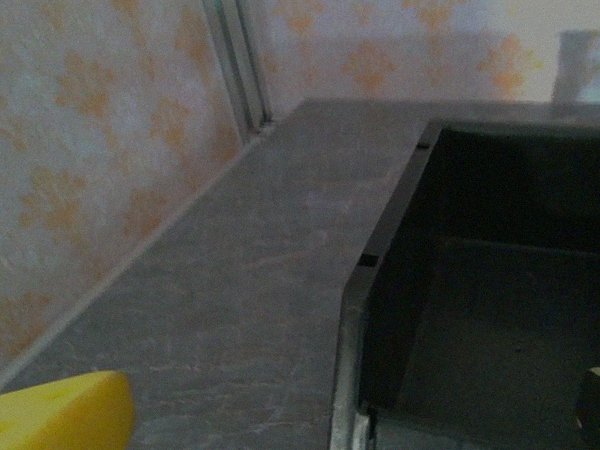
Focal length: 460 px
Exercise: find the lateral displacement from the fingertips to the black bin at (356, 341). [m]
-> 0.002 m to the right
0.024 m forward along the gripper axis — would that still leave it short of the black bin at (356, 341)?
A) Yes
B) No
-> A) Yes
